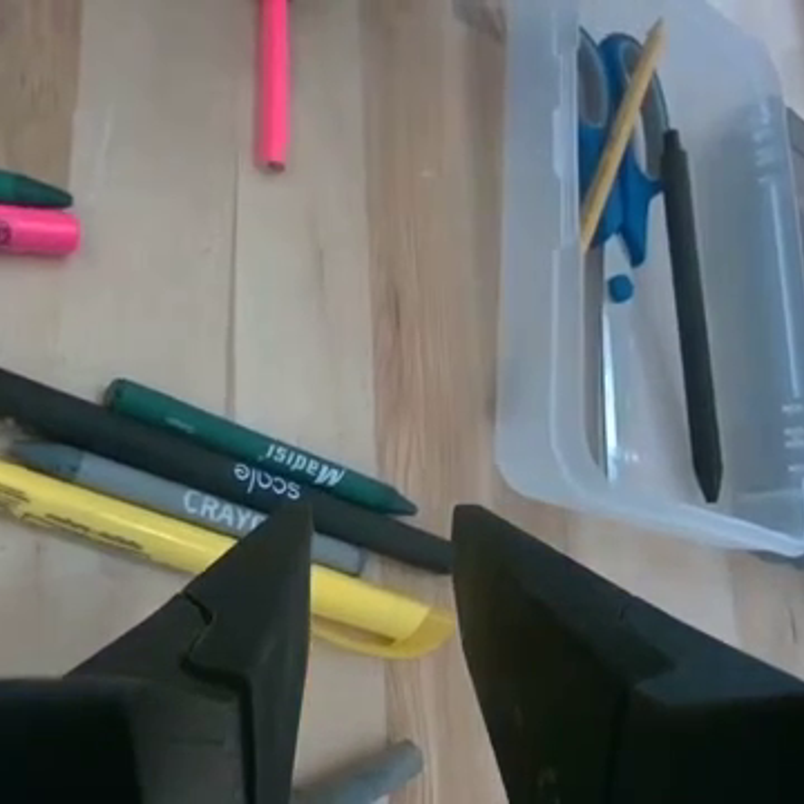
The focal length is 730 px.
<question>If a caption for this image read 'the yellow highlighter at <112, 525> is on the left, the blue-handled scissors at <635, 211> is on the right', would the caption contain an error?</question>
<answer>No.</answer>
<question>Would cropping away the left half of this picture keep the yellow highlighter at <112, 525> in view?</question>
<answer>No.</answer>
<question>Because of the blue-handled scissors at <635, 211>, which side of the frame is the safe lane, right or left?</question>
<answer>Left.</answer>
